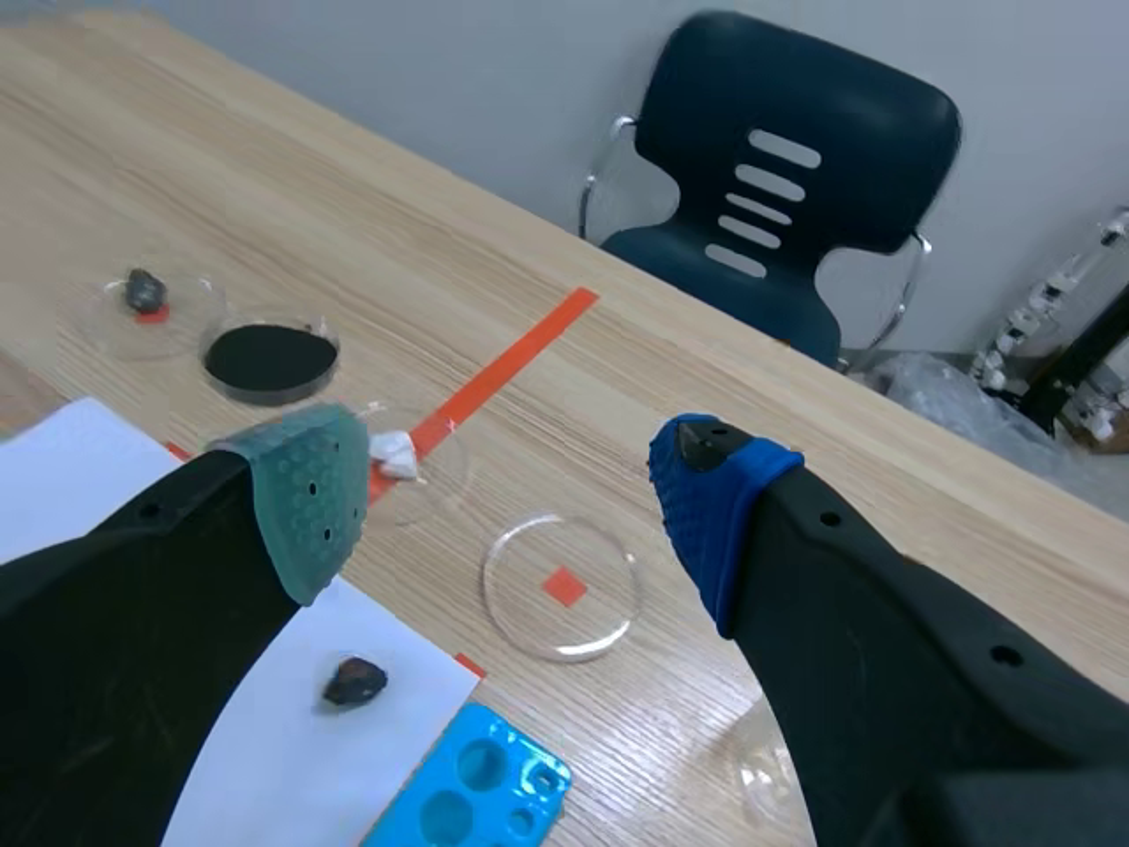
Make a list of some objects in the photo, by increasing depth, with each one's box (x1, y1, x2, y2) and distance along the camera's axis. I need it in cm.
- blue silicone mold: [360, 704, 572, 847], 25.7 cm
- white paper sheet: [0, 401, 478, 847], 30.9 cm
- dark rock: [323, 656, 388, 706], 32.2 cm
- clear glass petri dish: [482, 513, 642, 662], 39.9 cm
- clear glass petri dish: [356, 402, 469, 526], 43.1 cm
- clear glass petri dish: [199, 305, 340, 408], 45.8 cm
- dark rock: [125, 268, 168, 314], 46.5 cm
- petri dish with black powder: [201, 307, 340, 406], 46.7 cm
- clear glass petri dish: [81, 268, 226, 362], 48.9 cm
- dark blue chair: [580, 12, 961, 365], 104.6 cm
- clear plastic bag: [866, 353, 1129, 519], 167.6 cm

